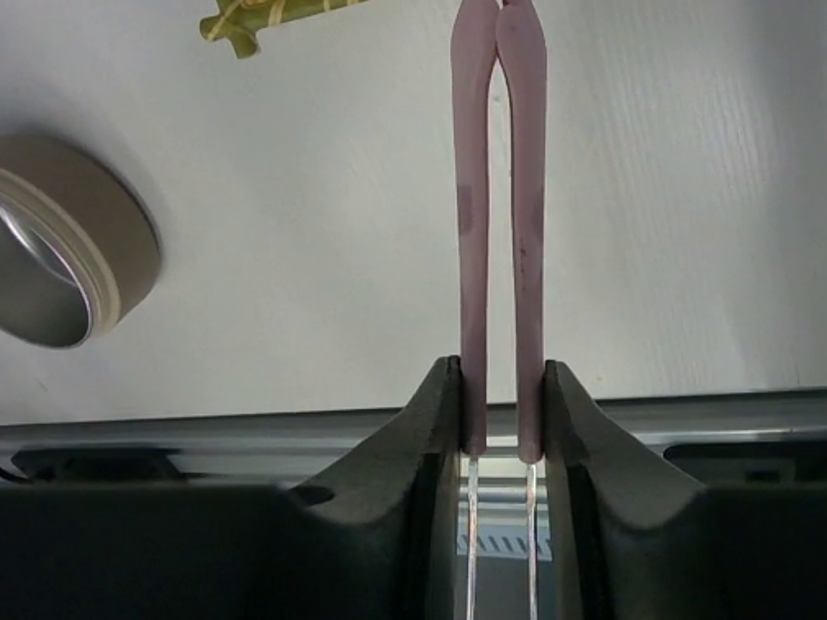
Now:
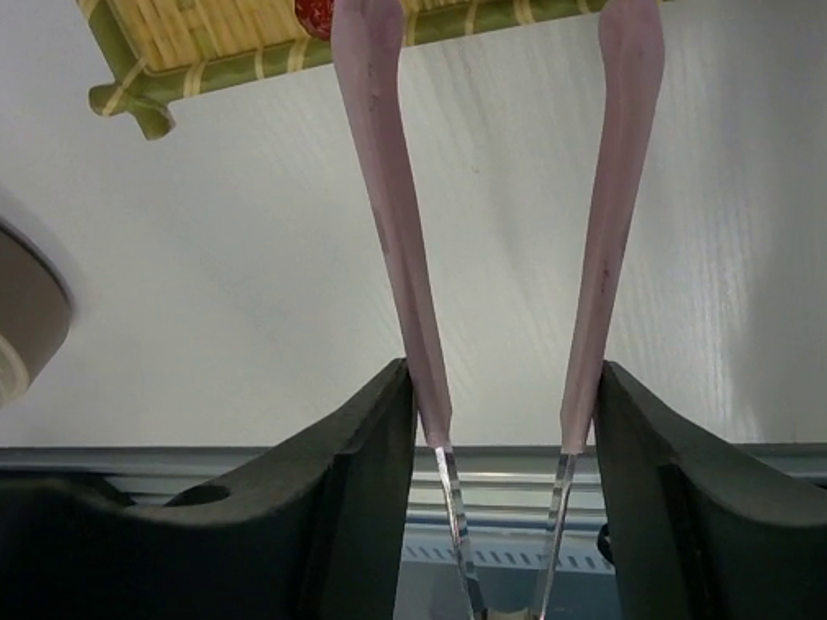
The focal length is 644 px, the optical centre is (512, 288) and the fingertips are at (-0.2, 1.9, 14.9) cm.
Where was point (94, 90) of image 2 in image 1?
[203, 21]
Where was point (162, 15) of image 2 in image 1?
out of view
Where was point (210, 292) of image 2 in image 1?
[275, 231]
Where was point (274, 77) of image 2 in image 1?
[337, 9]
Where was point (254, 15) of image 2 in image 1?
out of view
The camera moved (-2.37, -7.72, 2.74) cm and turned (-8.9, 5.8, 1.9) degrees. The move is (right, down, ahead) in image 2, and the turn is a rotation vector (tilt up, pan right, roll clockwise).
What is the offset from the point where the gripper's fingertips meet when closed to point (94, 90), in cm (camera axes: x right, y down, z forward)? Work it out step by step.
Same point in image 1: (203, 21)
Lens distortion: small
Without the rotation = (203, 21) rotated by (8.9, -5.8, -1.9) degrees = (75, -113)
Disparity in y = -113 - 90 = -203 px
Pixels from centre = -113 - 288 = -401 px
Depth = (focal length * move down - pixels from centre * move ahead) / disparity = (644 * (-7.72) - (-401) * 2.74) / (-203) = (-4971.68 - (-1098.74)) / (-203) = -3872.94 / (-203) = 19.1 cm
Right of the camera ≈ -12.6 cm
Down from the camera ≈ -6.0 cm
Offset = (right, down, depth) - fingertips = (-12.6, -6.0, 19.1) - (-0.2, 1.9, 14.9) = (-12.4, -7.9, 4.2) cm
Would the fingertips close on that exact spot? no
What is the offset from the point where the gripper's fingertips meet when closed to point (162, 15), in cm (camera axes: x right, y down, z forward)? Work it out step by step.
Same point in image 1: out of view, so can't triangulate
Depth by eye ≈ 18.0 cm
Right of the camera ≈ -9.9 cm
Down from the camera ≈ -7.8 cm
Offset = (right, down, depth) - fingertips = (-9.9, -7.8, 18.0) - (-0.2, 1.9, 14.9) = (-9.7, -9.7, 3.1) cm
Would the fingertips close on that exact spot? no
